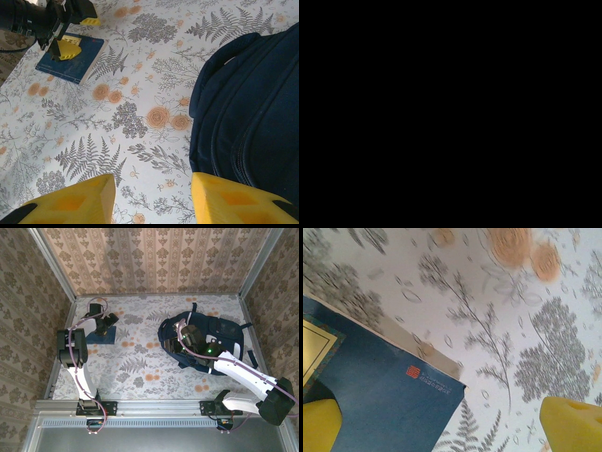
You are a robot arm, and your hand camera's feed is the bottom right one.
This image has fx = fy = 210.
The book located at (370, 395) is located 3.4 centimeters from the end effector's fingertips.
